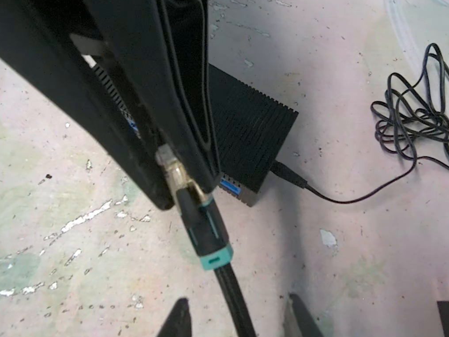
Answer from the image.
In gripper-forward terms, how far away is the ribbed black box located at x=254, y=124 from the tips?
~13 cm.
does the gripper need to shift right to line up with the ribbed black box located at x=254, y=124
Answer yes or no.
Yes.
